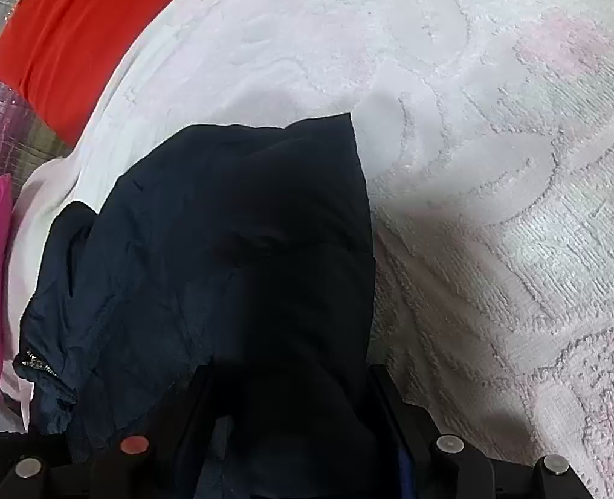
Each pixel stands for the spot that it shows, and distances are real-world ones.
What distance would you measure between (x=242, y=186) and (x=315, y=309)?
5.1 centimetres

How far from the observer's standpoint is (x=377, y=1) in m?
0.159

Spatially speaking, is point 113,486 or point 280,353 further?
point 280,353

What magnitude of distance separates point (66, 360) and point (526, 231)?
0.973 ft

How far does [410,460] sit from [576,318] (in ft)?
0.206

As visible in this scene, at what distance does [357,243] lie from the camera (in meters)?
0.117

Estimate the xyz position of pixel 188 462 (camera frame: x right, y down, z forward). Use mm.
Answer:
(-28, 51, 75)

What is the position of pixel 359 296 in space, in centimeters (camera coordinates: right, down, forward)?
(1.6, 1.4, 11.1)

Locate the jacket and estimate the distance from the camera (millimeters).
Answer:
[231, 250], 115 millimeters

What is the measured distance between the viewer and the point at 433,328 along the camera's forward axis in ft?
0.368

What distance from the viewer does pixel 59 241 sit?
24.8 cm

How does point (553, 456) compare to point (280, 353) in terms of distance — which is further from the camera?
point (280, 353)

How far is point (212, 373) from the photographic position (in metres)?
0.105

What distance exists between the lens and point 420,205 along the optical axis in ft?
0.413

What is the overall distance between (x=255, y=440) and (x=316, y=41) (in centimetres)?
18.8

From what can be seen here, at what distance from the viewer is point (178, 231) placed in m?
0.140

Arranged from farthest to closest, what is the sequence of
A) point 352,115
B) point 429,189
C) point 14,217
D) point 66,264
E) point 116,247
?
point 14,217, point 66,264, point 116,247, point 352,115, point 429,189

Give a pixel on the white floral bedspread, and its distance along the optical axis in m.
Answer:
(551, 153), 0.099 m

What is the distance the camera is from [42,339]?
9.49 inches
